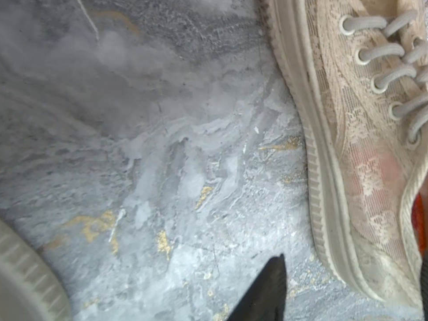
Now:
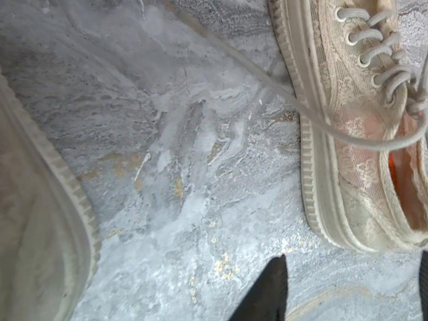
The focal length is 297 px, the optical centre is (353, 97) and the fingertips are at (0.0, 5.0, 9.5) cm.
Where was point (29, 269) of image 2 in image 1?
out of view
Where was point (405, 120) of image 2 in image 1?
out of view
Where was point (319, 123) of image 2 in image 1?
[324, 162]
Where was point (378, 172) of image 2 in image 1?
[398, 228]
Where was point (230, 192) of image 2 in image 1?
[225, 238]
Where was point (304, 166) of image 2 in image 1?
[312, 200]
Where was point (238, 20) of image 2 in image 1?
[223, 33]
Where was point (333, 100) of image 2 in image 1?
[340, 138]
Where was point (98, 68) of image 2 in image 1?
[48, 118]
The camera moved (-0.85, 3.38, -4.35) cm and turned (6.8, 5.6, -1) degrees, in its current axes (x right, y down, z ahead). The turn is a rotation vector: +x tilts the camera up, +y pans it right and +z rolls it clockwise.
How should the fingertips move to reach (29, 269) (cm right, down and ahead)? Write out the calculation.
Match in image 1: out of view, so can't triangulate
Depth ~ 11.5 cm
Right of the camera ~ -12.6 cm
Down from the camera ~ 6.2 cm
From the fingertips = (right, down, depth) - fingertips = (-12.6, 6.2, 11.5) - (0.0, 5.0, 9.5) = (-12.6, 1.2, 2.0) cm
Between the fingers? no
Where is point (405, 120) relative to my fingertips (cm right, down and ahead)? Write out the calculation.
Match in image 1: out of view, so can't triangulate
Depth ~ 18.1 cm
Right of the camera = (x - centre x) * depth / focal length = (405 - 353) * 18.1 / 297 = 3.2 cm
Down from the camera = (y - centre y) * depth / focal length = (120 - 97) * 18.1 / 297 = 1.4 cm
From the fingertips = (right, down, depth) - fingertips = (3.2, 1.4, 18.1) - (0.0, 5.0, 9.5) = (3.2, -3.6, 8.6) cm
Between the fingers? no
